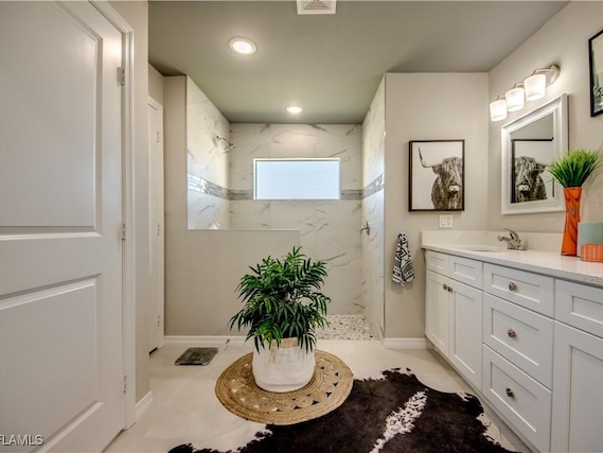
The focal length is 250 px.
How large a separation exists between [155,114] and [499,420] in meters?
3.31

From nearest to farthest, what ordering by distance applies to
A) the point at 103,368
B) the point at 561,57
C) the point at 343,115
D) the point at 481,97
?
the point at 103,368 → the point at 561,57 → the point at 481,97 → the point at 343,115

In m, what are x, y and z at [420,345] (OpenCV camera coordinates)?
(1.09, 1.08, 2.26)

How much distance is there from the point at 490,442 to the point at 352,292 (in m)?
2.20

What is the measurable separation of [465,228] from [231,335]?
2403mm

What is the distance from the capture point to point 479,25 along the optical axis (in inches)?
67.2

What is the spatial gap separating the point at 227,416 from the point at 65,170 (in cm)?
148

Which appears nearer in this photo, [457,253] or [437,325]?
[457,253]

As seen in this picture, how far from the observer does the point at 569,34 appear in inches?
60.3

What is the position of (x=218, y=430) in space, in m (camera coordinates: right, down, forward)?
(-0.44, 1.09, 1.37)

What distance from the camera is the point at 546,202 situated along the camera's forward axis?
1.70 metres

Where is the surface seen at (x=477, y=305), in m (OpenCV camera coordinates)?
(1.07, 0.48, 1.49)

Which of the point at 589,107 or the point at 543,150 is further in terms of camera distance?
the point at 543,150

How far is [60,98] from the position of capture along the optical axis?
3.40ft

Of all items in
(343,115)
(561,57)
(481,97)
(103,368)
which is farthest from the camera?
(343,115)

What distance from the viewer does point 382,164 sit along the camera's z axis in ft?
7.84

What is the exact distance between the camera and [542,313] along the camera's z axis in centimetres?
106

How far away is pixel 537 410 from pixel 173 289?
2.62 meters

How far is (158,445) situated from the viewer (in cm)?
128

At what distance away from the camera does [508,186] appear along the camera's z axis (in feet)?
6.64

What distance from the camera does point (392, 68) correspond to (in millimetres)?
2203

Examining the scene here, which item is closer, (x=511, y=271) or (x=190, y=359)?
(x=511, y=271)

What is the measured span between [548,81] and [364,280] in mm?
2511
